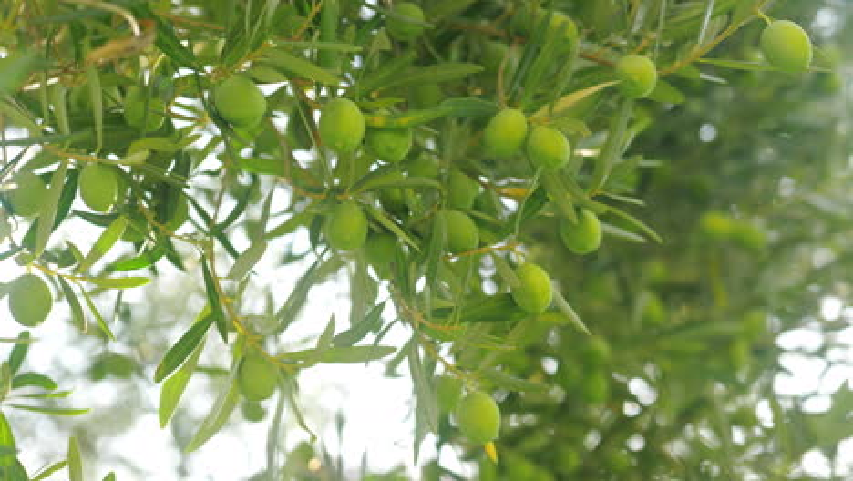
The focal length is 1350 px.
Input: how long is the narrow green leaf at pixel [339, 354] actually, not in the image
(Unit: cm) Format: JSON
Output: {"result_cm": 4.7}
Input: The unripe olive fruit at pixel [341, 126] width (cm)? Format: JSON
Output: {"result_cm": 1.6}
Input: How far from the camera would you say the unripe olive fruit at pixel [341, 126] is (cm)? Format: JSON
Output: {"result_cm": 48.6}
